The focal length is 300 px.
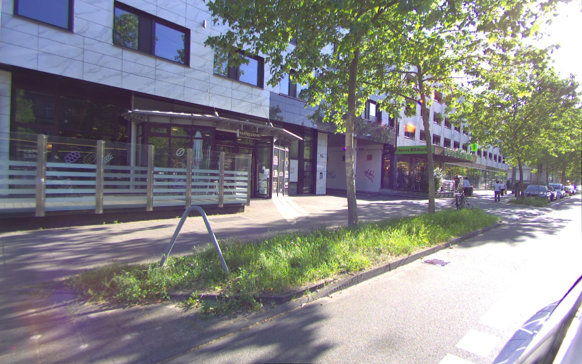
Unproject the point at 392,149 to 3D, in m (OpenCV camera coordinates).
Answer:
(9.32, -2.50, 26.57)

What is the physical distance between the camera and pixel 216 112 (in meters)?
12.9

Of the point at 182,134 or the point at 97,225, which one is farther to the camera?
the point at 182,134

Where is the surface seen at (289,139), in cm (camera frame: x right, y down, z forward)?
(10, -219, 1731)

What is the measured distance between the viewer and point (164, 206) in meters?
9.00

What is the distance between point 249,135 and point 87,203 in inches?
286

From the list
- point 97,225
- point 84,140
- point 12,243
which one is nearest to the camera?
point 12,243

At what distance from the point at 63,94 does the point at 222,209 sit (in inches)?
286

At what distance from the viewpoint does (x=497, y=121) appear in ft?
85.3

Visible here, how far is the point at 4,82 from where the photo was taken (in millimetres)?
9658

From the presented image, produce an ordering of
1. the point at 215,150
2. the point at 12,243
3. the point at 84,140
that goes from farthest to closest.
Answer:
the point at 84,140, the point at 215,150, the point at 12,243

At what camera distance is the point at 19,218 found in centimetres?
677

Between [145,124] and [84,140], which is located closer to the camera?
[145,124]

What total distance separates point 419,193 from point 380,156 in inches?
183

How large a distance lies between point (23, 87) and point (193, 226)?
8.30m

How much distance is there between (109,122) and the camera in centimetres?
1303

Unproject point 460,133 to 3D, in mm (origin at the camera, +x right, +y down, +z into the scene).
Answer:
(25862, -6447, 44863)

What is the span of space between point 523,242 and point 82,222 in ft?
36.5

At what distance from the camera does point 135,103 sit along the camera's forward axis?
41.6 ft

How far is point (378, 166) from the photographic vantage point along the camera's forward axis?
27041 millimetres

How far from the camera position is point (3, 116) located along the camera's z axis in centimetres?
966

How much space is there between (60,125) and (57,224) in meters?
5.66
